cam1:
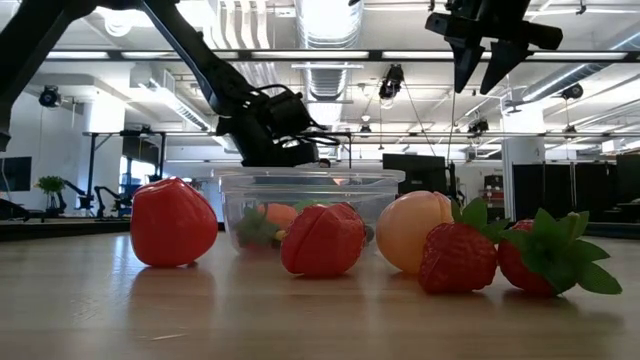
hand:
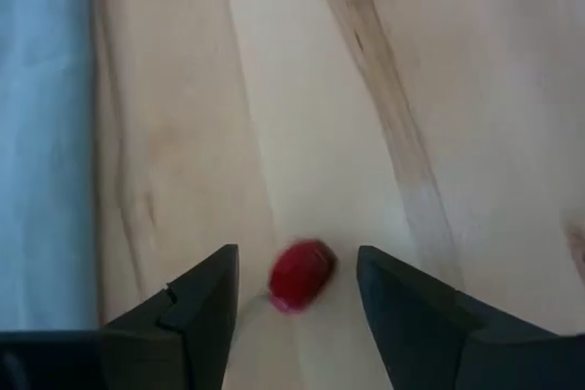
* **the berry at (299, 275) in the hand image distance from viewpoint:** 10 cm
